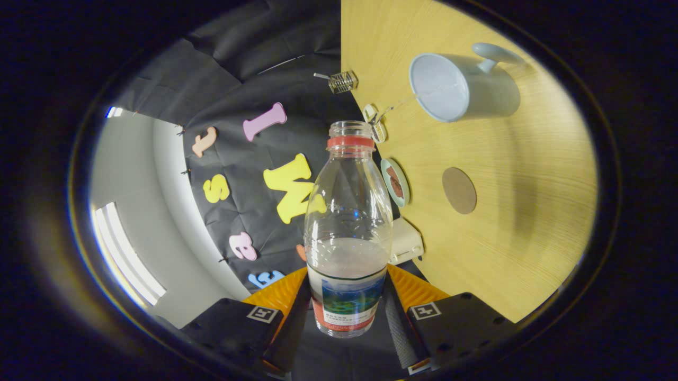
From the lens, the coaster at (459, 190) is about 27cm away.
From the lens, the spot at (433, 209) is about 41cm away.
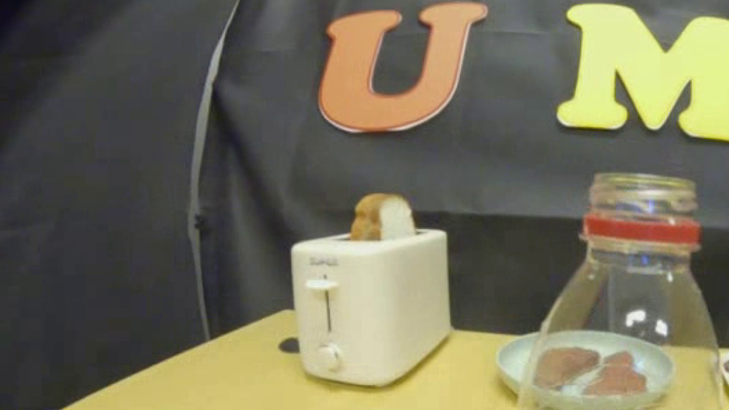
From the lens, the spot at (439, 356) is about 52cm away.
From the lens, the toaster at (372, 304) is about 44cm away.
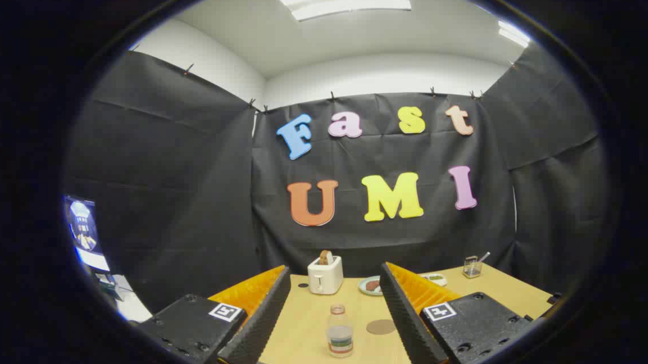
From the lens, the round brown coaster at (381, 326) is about 37cm away.
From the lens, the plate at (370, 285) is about 72cm away.
